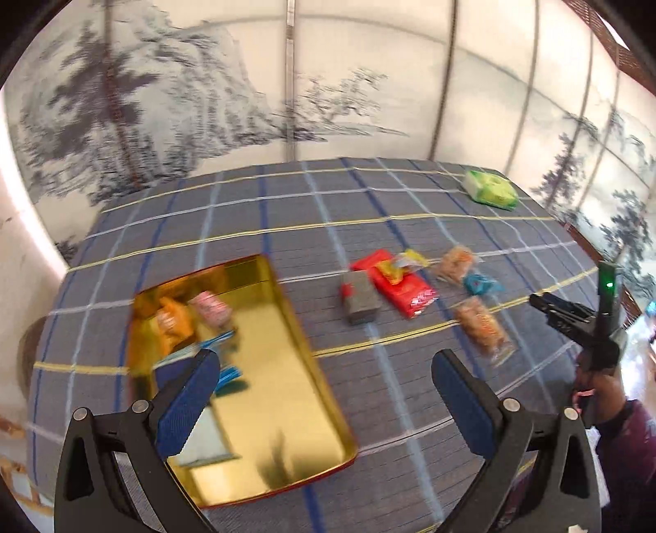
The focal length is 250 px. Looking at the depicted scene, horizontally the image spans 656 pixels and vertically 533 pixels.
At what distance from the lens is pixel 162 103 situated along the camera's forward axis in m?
0.440

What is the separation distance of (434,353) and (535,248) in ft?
1.338

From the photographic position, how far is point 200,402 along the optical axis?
82mm

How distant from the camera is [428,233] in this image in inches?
16.23

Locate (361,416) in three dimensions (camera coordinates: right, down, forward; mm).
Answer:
(34, 132, 215)

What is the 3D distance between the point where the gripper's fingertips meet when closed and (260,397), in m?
0.139

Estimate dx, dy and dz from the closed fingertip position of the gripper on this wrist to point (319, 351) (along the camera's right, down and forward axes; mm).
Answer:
(-8, 43, 131)

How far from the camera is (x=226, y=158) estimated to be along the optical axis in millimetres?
640

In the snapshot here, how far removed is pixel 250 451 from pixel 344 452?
0.086 meters

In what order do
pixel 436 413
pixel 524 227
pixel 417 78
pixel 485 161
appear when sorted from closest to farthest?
pixel 436 413 → pixel 524 227 → pixel 417 78 → pixel 485 161

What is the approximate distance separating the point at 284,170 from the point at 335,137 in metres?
0.253

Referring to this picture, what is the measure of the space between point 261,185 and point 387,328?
39.7 centimetres

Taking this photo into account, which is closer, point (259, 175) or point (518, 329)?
point (518, 329)

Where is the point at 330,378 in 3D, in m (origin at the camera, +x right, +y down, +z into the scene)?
(0.004, 0.100, 0.241)

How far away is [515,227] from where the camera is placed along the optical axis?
46.2cm

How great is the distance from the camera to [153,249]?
358mm

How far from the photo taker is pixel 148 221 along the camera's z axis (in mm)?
417

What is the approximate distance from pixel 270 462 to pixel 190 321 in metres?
0.188

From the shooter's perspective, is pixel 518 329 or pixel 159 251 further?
pixel 159 251

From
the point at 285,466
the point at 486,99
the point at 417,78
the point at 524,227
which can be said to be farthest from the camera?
the point at 486,99

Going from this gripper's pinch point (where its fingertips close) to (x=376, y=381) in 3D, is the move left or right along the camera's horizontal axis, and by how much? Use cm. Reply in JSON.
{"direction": "right", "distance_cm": 5.1}

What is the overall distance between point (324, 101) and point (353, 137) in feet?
0.494

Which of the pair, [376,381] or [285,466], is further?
[376,381]

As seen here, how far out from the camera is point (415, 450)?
0.620ft

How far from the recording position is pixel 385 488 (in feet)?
0.538

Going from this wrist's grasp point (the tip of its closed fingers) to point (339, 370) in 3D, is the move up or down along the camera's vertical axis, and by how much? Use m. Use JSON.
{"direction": "down", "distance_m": 0.060}

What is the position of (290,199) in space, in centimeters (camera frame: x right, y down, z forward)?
(-7.0, -15.3, 46.4)
